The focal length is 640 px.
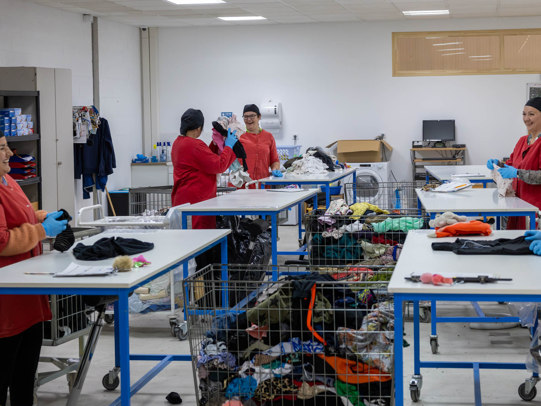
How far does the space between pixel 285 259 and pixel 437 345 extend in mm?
3265

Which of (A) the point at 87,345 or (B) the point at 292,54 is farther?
(B) the point at 292,54

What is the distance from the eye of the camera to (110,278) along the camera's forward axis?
7.87 feet

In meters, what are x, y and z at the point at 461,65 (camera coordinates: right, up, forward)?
(2.95, 2.13, 9.66)

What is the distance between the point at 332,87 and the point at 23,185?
4.95 metres

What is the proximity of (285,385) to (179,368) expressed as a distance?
148cm

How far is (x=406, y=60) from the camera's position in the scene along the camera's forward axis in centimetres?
982

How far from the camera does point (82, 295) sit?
3398mm

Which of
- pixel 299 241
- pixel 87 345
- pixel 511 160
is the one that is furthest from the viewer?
pixel 299 241

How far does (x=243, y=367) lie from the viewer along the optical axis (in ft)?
8.36

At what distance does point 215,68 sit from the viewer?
34.4 ft

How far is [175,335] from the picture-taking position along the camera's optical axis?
4429mm

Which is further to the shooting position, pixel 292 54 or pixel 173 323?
pixel 292 54

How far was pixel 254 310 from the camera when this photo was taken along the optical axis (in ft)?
8.39

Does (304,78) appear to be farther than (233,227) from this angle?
Yes

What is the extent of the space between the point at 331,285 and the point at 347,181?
7.26 metres

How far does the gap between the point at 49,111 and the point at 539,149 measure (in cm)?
574

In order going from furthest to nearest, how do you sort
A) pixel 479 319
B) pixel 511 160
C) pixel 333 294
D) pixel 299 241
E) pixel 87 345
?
pixel 299 241 > pixel 511 160 > pixel 479 319 > pixel 87 345 > pixel 333 294

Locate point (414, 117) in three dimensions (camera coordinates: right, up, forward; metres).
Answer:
(2.26, 1.35, 9.89)

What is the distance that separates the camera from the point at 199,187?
196 inches

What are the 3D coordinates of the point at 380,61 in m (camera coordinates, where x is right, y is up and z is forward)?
(1.73, 2.24, 9.92)

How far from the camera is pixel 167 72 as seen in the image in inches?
419

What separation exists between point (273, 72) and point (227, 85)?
80cm
